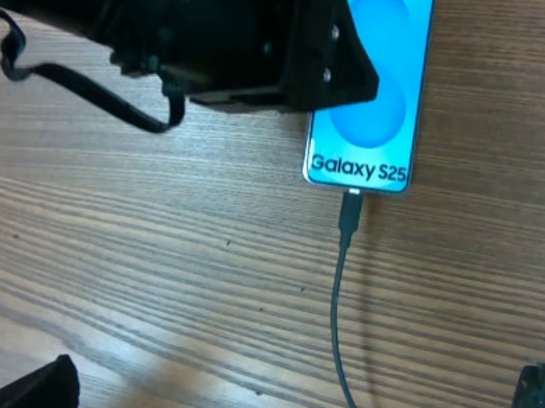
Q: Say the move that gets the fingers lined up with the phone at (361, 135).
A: right by 3.8cm, then up by 0.4cm
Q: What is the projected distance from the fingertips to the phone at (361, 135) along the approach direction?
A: 20.0cm
